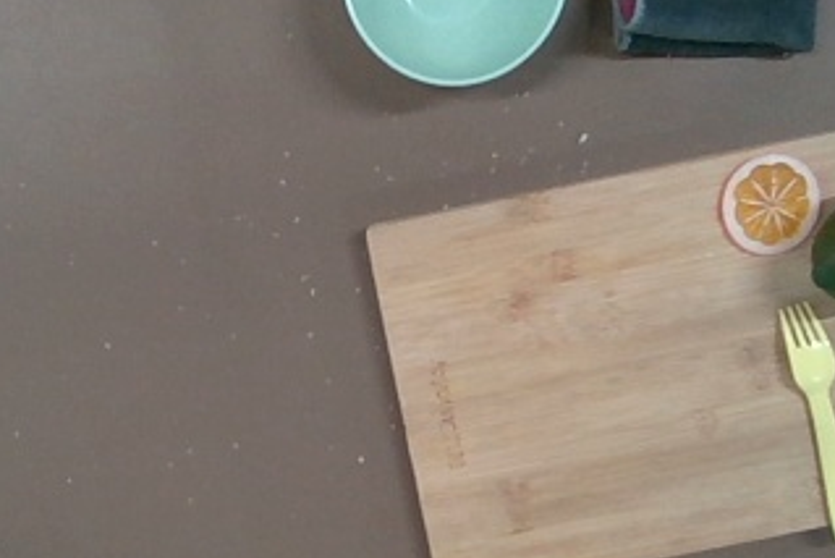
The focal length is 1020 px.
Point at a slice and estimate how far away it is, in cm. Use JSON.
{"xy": [770, 197], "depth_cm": 58.1}
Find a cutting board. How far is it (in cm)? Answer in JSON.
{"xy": [600, 404], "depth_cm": 61.0}
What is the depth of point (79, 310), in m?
0.625
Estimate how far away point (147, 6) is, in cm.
59.3
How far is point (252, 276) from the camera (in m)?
0.618
